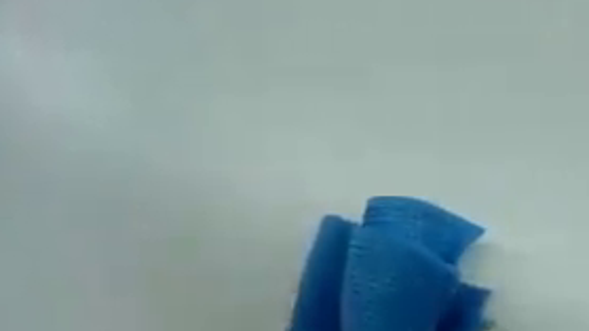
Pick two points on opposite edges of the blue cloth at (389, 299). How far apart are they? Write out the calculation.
Actual size ≈ 5.0 cm
Opposite edges: (305, 272), (480, 329)
Size in the image = √((480 - 305)² + (329 - 272)²) = 184 px
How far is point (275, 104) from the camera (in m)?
0.178
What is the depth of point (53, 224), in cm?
20.3
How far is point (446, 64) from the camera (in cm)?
16.1
